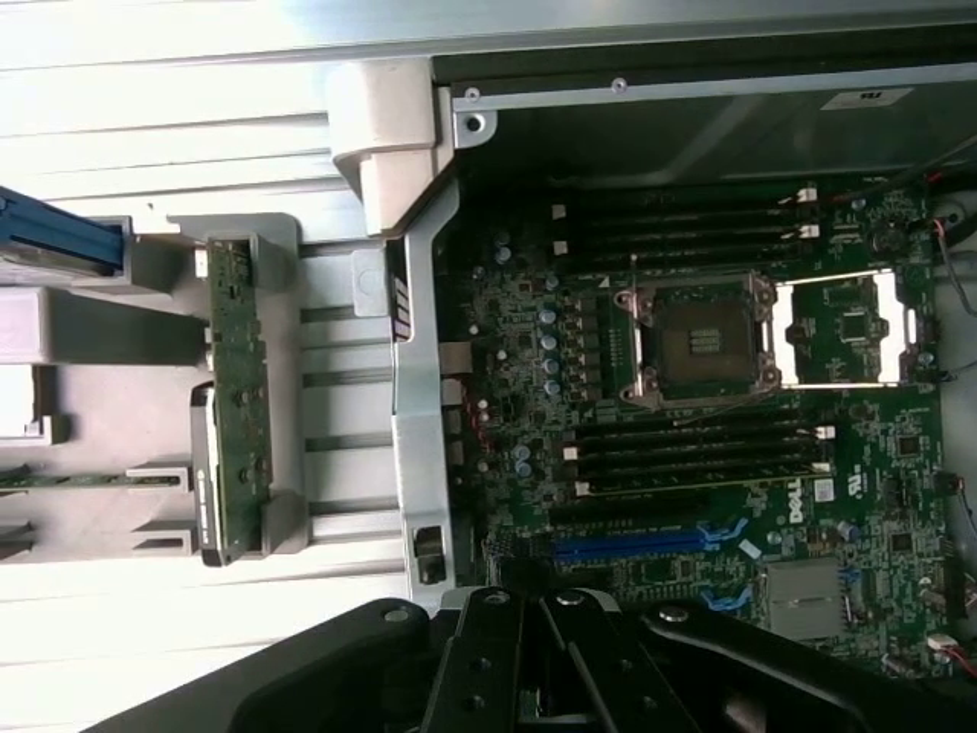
Operator: Which side of the photo is the CPU socket at (704, 329) on, left or right?
Robot: right
Operator: Which image half, right or left, should the arm drop a lid in so it shares a side with the CPU socket at (704, 329)?
Robot: right
